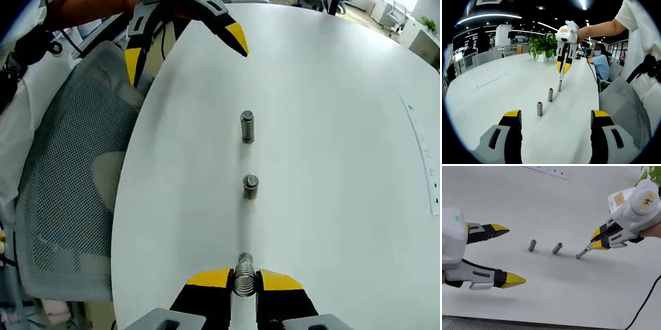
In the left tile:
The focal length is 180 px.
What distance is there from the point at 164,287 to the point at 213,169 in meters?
0.175

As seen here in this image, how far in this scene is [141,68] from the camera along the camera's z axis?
0.583ft

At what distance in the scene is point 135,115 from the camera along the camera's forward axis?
0.331 m

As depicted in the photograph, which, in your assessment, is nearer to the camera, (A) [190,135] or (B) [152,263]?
(B) [152,263]

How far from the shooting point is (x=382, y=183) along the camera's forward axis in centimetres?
19.8

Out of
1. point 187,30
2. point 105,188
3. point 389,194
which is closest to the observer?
point 389,194

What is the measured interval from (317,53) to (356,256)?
0.412 m

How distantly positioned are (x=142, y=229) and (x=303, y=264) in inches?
8.62

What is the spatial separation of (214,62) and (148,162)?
0.764 ft

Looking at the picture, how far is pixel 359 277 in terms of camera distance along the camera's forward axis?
158mm

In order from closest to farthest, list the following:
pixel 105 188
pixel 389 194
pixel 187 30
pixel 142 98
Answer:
pixel 389 194, pixel 105 188, pixel 142 98, pixel 187 30

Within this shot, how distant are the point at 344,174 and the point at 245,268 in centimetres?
20.2

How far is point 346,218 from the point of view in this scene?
0.193m

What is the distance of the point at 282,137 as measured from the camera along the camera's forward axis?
248 mm

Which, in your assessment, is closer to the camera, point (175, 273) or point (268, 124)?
point (175, 273)

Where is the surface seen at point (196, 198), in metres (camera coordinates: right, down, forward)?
(-0.031, 0.043, 0.233)

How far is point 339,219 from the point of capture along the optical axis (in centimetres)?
19.4

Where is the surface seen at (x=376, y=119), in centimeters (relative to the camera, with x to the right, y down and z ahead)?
(28.4, -9.5, 23.9)

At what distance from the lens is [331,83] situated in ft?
0.914

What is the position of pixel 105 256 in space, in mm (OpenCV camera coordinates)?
(-192, 140, 228)

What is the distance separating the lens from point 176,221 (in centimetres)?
22.6

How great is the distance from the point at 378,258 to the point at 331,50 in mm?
451

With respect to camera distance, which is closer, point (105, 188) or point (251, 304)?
point (251, 304)
